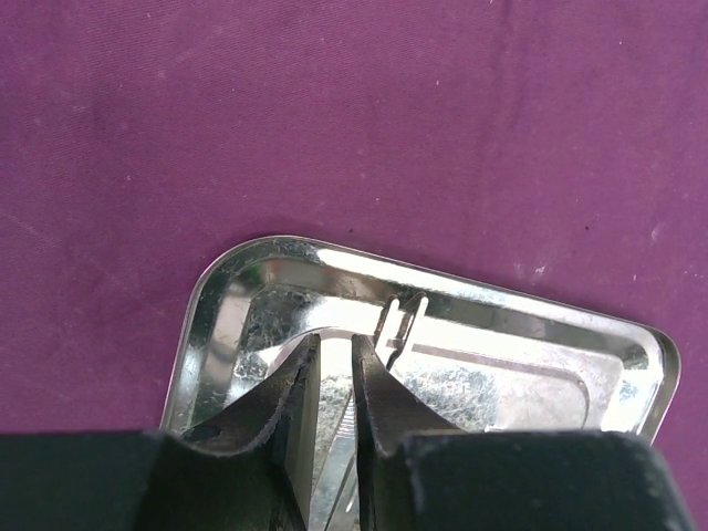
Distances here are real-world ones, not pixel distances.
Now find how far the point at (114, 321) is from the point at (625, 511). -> My estimate is 16.7 centimetres.
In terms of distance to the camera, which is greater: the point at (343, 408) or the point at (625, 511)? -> The point at (343, 408) is deeper.
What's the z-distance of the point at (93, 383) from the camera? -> 16.0 centimetres.
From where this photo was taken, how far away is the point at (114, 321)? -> That's 15.7 centimetres.
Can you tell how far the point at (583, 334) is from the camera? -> About 21.5 centimetres.
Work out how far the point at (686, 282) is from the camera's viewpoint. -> It's roughly 22.6 centimetres from the lens.
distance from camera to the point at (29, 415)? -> Close to 15.6 centimetres.
